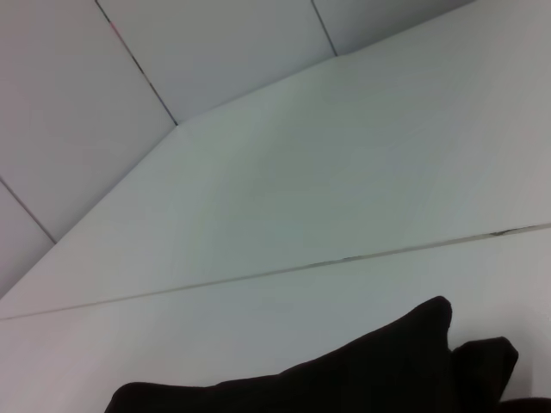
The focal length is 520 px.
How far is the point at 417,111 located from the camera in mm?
581

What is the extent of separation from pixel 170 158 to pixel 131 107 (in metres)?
0.181

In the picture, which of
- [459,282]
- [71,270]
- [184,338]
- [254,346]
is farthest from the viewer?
[71,270]

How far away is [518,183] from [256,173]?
1.189 feet

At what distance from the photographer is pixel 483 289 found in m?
0.314

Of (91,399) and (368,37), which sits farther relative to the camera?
(368,37)

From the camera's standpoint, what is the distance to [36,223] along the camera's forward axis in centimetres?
88.3

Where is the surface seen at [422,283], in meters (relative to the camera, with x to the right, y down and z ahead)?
(0.093, 0.050, 0.345)

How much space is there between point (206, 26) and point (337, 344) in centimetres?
81.4

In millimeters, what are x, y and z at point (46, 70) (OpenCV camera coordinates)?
(-417, -244, 938)

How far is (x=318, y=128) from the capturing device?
700mm

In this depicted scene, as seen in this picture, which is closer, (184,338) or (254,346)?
(254,346)

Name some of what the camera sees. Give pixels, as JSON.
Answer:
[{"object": "shirt", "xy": [345, 369]}]

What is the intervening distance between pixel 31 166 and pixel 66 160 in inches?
2.63

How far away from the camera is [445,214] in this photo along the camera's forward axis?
39.6 cm

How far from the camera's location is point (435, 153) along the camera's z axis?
0.483m

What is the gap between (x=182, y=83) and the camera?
43.21 inches

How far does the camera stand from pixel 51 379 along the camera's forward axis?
19.60 inches
